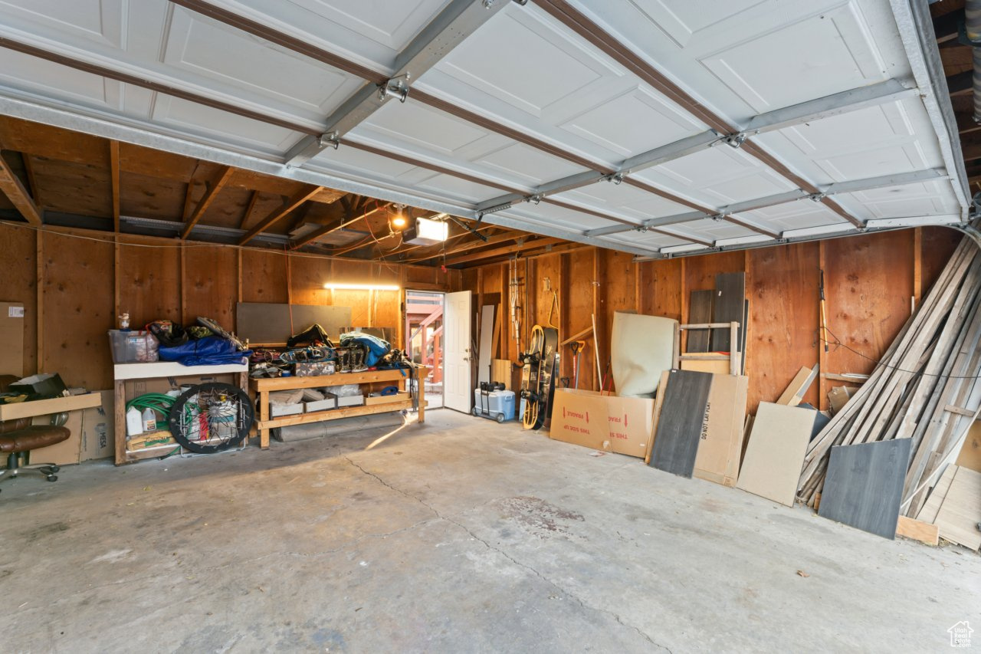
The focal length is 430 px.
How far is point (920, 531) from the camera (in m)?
2.87
